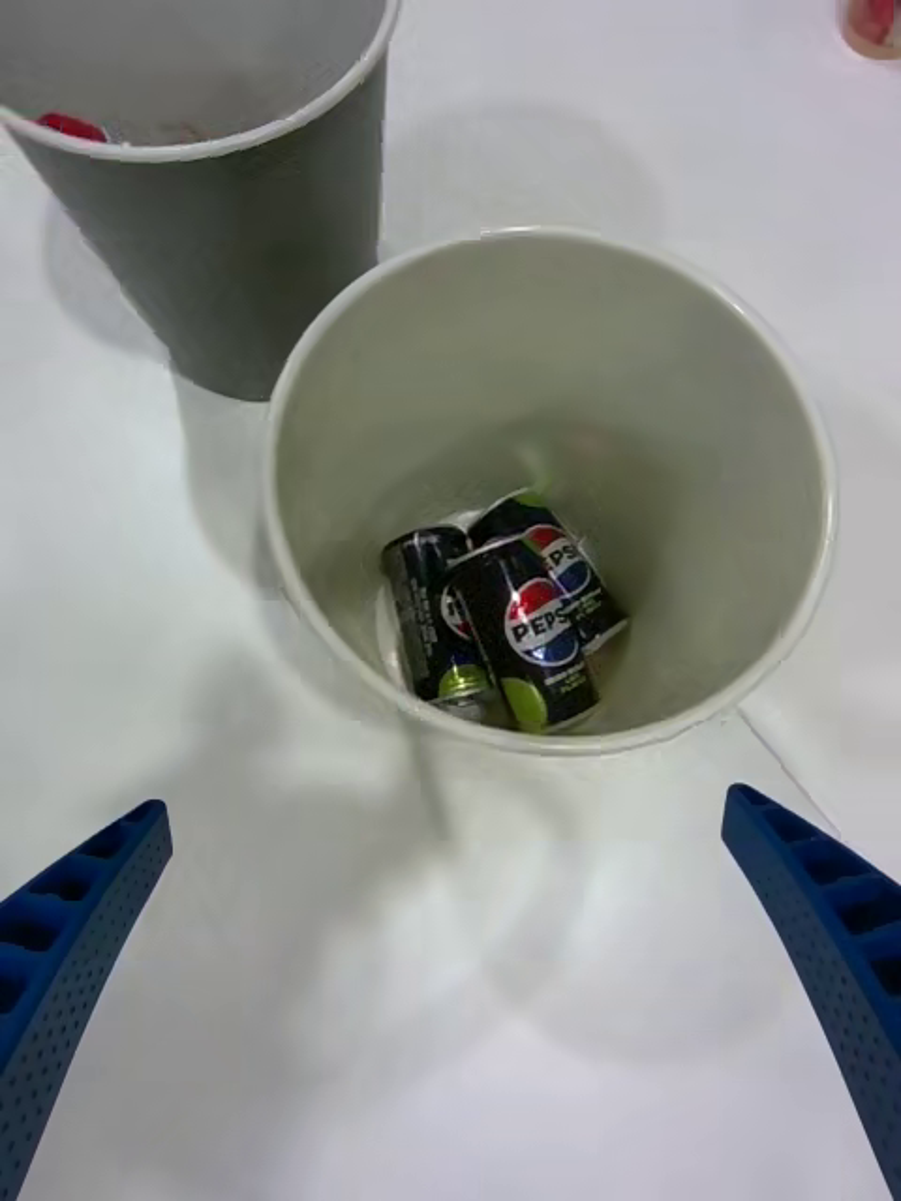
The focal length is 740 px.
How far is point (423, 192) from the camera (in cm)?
57.5
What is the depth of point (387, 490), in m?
0.42
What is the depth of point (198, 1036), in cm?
40.8
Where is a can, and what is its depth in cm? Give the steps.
Position in the image: (526, 631)
Opposite edges: (488, 546), (567, 723)
Size in the image = √((567 − 488)² + (723 − 546)²) = 194 px
True size ≈ 10.2 cm
Depth = focal length × true size ÷ size in the image = 740 × 10.2 ÷ 194 = 38.9 cm
